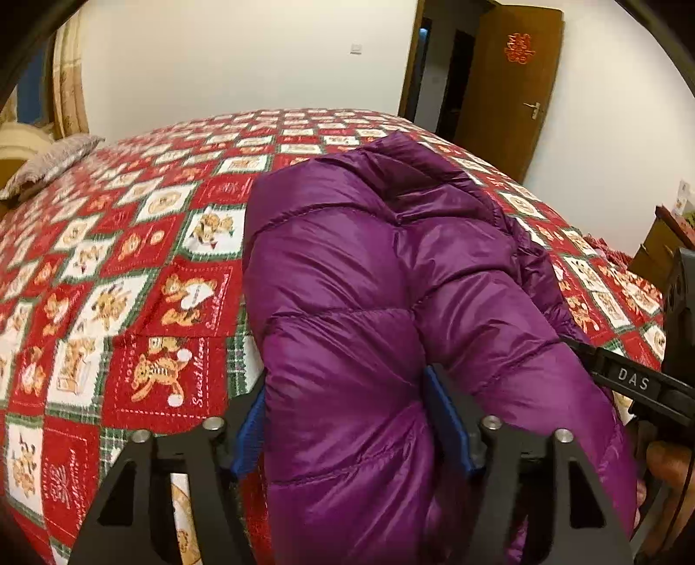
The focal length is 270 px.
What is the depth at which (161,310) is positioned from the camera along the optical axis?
0.166m

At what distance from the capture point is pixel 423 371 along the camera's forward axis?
10.9cm

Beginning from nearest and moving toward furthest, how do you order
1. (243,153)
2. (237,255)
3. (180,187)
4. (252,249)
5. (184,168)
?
1. (252,249)
2. (237,255)
3. (180,187)
4. (184,168)
5. (243,153)

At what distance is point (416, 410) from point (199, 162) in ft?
1.649

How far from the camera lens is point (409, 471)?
3.26 inches

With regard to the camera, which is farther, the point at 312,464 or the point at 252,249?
the point at 252,249

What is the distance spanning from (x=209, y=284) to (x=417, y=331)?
16.3 centimetres

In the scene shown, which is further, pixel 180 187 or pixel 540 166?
pixel 540 166

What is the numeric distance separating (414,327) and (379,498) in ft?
0.246

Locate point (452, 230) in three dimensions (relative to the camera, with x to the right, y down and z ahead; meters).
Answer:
(0.059, -0.040, 0.143)

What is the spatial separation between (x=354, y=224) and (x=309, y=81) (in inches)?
82.33

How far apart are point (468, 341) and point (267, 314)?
0.089m

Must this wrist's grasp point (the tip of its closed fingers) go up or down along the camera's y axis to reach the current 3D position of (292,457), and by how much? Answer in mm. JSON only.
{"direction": "down", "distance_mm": 21}

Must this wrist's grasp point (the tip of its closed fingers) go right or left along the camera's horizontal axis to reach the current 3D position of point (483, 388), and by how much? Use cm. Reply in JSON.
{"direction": "right", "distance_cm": 5.5}

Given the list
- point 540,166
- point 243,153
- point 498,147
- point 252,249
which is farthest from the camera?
point 498,147

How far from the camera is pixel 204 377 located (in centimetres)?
14.0

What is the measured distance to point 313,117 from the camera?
2.545ft

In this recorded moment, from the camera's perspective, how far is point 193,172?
13.52 inches

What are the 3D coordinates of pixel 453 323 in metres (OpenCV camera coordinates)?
(0.047, 0.011, 0.115)

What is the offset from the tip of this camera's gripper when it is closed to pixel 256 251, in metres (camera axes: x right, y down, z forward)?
(-0.049, -0.060, 0.003)

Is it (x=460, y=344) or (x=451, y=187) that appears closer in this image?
(x=460, y=344)

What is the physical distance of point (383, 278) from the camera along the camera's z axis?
0.396 feet

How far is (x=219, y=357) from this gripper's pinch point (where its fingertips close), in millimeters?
84

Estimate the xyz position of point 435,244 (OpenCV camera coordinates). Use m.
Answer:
(0.045, -0.029, 0.135)

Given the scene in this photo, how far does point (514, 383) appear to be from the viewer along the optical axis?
0.294ft

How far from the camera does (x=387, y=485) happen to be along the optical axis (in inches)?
3.12

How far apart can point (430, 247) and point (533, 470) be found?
0.113 metres
